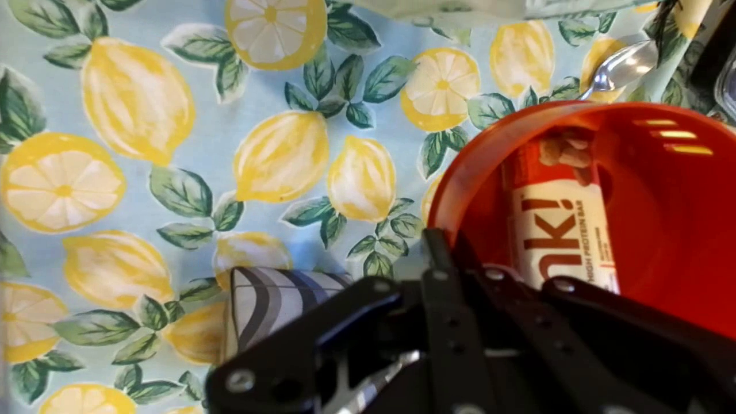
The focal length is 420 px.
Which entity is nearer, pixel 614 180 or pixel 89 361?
pixel 614 180

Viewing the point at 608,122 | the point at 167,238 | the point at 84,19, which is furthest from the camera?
the point at 167,238

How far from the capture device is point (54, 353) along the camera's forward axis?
349 mm

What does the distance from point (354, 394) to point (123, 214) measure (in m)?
0.288

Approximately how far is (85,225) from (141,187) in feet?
0.165

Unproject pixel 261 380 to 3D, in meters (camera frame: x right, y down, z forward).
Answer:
(-0.022, 0.035, 0.085)

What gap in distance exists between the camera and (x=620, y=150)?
0.650ft

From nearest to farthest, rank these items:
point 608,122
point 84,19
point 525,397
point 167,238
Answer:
point 525,397
point 608,122
point 84,19
point 167,238

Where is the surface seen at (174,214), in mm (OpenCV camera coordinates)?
(-157, 5, 339)

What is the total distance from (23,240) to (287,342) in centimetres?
31.8

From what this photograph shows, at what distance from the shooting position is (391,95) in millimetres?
364

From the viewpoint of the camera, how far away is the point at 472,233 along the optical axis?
0.659 feet

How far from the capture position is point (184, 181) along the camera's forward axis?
1.091 feet

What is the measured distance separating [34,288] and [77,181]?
0.096m

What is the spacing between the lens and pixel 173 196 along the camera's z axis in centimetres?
33.4

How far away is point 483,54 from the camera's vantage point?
14.85 inches

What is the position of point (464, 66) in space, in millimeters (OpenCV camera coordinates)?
(84, -126, 375)

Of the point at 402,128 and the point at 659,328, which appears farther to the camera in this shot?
the point at 402,128

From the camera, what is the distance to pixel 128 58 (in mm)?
291

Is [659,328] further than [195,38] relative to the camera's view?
No

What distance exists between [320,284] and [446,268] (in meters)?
0.262

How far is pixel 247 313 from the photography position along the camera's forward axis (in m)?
0.310

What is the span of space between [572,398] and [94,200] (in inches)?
13.50
